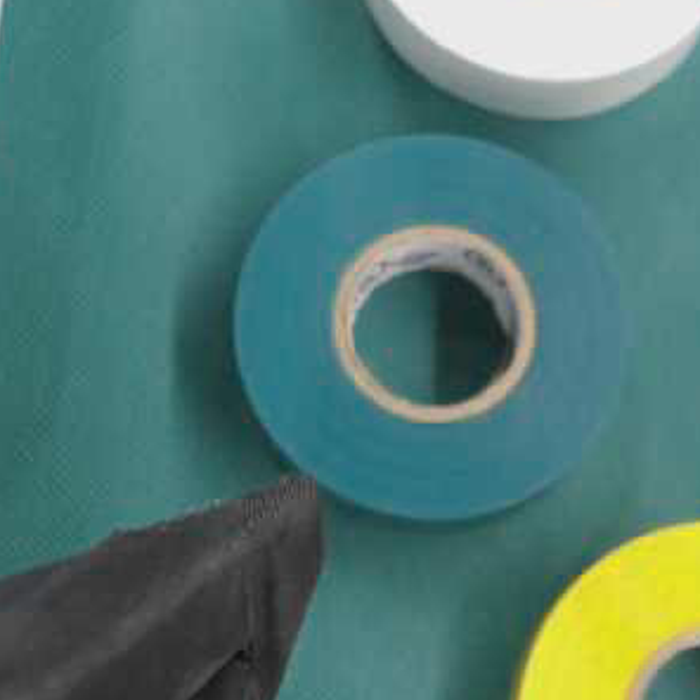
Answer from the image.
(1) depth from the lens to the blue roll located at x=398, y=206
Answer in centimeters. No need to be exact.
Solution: 28 centimeters
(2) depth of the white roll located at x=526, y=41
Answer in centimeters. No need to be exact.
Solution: 28 centimeters
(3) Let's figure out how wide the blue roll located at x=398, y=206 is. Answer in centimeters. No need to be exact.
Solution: 7 centimeters
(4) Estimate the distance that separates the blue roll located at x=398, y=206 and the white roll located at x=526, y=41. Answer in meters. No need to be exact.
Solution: 0.04 meters
